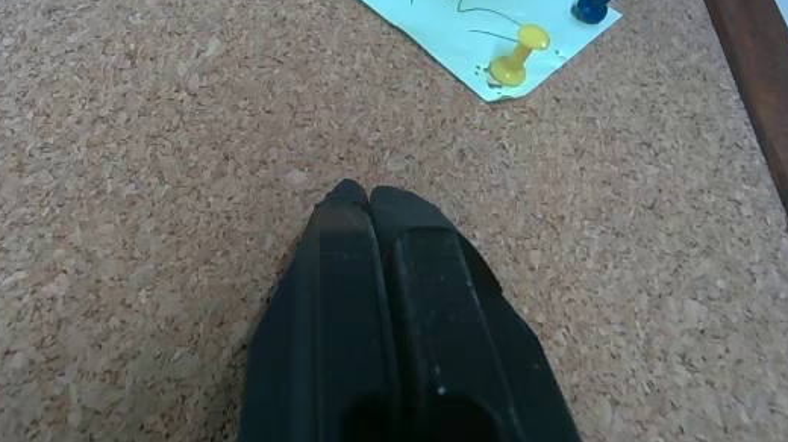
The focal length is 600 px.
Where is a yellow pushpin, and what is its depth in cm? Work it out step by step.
Position in the image: (506, 68)
Edges: (499, 82), (543, 28)
Span in pixels = √((543 - 499)² + (82 - 28)²) = 70 px
Real span ≈ 1.4 cm
Distance = focal length · real span / span in pixels = 600 · 1.4 / 70 = 12.0 cm
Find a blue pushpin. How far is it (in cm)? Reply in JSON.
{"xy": [590, 9], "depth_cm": 14.1}
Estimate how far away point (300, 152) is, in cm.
11.3
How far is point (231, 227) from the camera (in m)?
0.102
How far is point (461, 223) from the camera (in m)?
0.108
